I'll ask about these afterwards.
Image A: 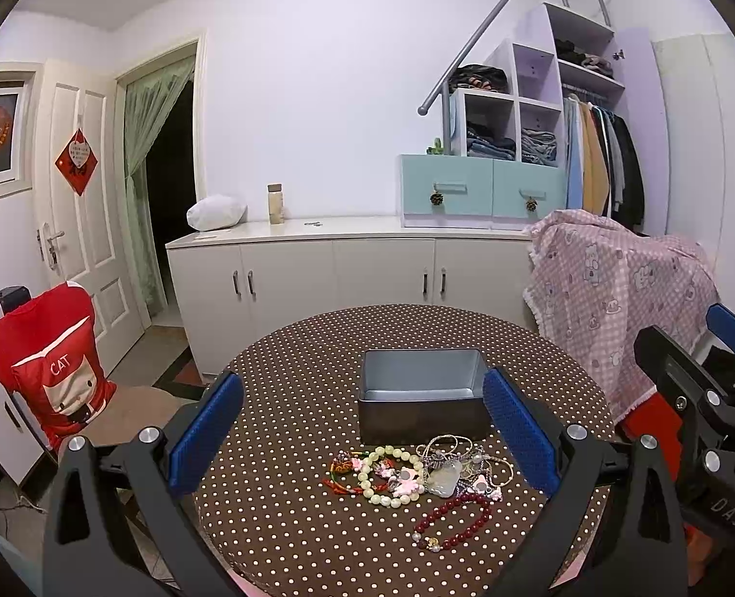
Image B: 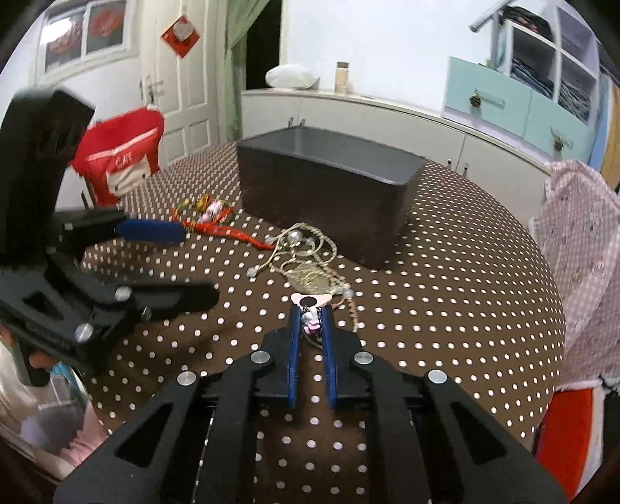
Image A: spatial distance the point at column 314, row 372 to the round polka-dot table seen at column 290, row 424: 0.11m.
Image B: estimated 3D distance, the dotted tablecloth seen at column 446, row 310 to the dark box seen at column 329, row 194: 0.11m.
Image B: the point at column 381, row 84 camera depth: 1.10m.
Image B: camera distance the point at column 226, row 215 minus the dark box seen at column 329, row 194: 0.06m.
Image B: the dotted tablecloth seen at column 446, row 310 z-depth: 0.14m.
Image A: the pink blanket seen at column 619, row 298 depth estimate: 0.62m.
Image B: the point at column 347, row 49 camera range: 1.05m.
